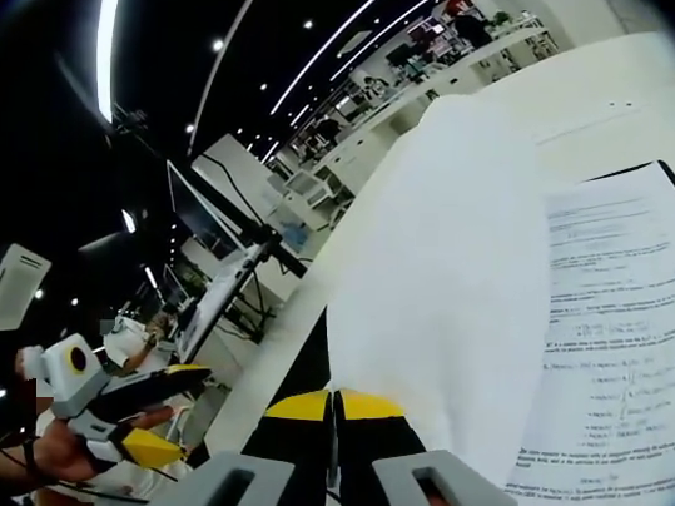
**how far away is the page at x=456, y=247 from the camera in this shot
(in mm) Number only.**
268

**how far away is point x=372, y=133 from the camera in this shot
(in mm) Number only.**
2361

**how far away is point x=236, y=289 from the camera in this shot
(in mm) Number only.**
454

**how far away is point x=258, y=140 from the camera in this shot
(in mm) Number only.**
5341

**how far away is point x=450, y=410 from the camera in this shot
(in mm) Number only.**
142

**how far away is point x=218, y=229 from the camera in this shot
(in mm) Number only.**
485

